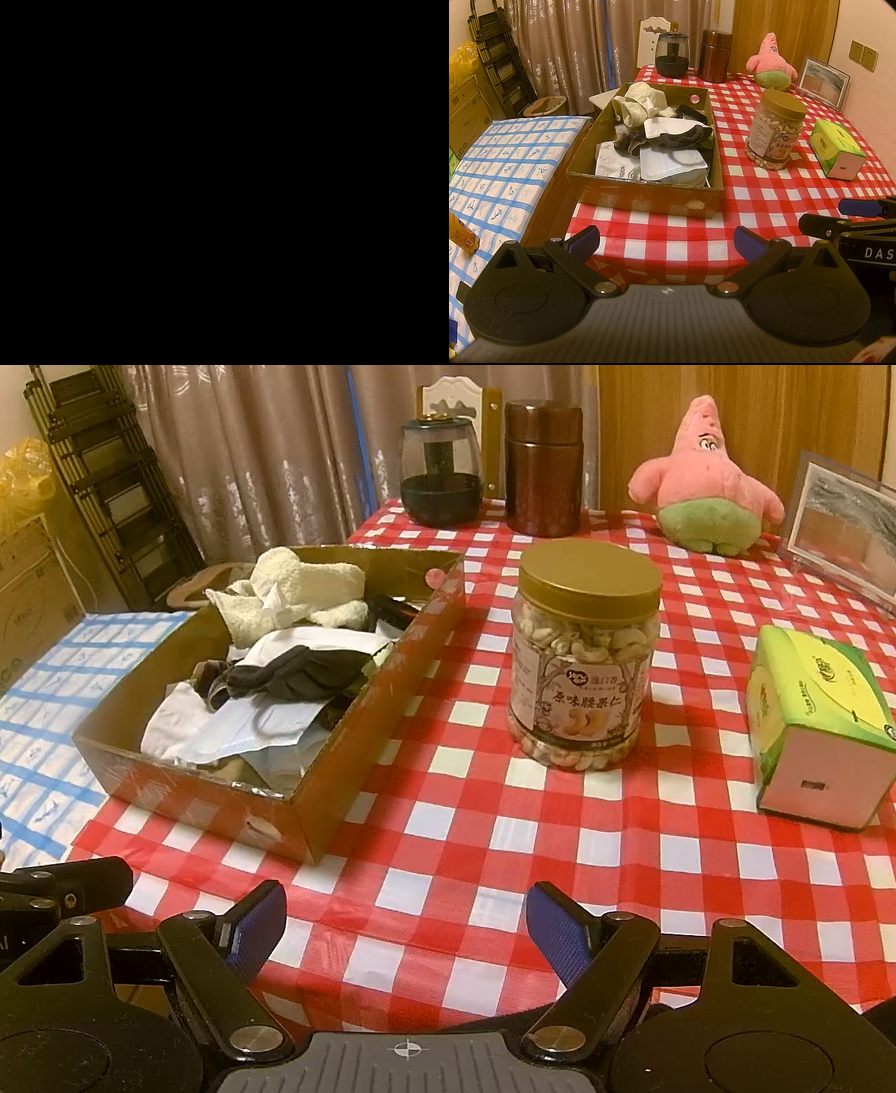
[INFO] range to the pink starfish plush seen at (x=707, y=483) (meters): 0.571
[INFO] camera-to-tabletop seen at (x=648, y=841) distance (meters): 0.305
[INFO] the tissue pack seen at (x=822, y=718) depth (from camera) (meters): 0.255
